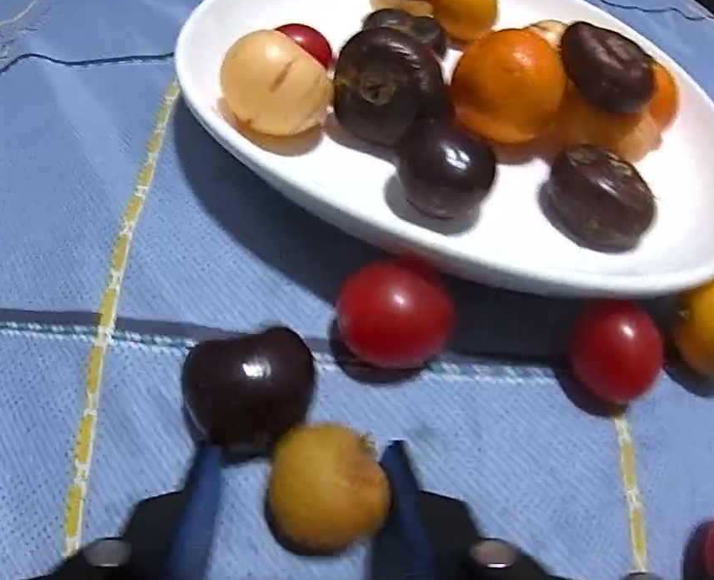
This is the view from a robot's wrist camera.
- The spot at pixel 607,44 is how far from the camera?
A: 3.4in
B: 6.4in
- B
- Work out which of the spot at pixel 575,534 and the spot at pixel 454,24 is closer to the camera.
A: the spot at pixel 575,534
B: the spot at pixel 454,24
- A
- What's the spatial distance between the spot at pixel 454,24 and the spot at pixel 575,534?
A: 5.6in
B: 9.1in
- B
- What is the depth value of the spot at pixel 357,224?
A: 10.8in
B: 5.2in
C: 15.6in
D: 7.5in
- B
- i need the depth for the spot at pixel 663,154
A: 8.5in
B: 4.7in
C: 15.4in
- A
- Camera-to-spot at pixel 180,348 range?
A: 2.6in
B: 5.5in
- B
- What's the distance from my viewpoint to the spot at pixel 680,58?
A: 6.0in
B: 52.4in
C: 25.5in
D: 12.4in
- D
